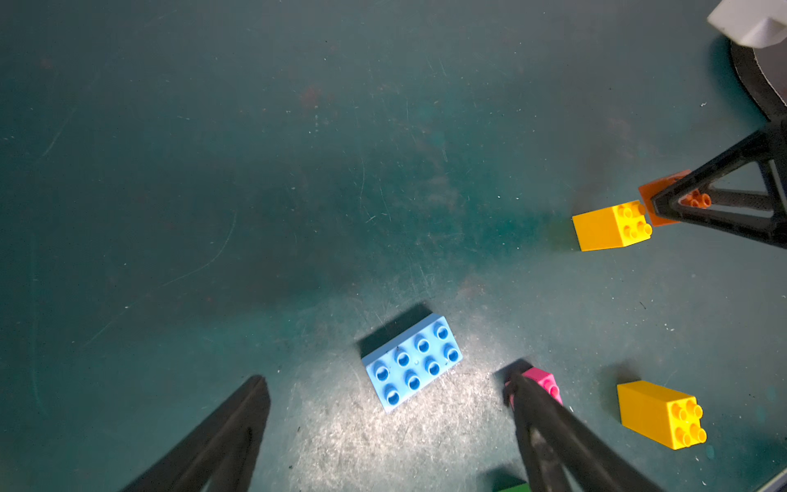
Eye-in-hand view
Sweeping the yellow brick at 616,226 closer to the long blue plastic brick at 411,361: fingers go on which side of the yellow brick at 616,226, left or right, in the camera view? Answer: right
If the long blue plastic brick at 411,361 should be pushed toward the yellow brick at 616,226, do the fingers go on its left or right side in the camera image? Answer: left
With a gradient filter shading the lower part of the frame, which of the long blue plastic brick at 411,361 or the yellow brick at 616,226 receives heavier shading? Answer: the long blue plastic brick
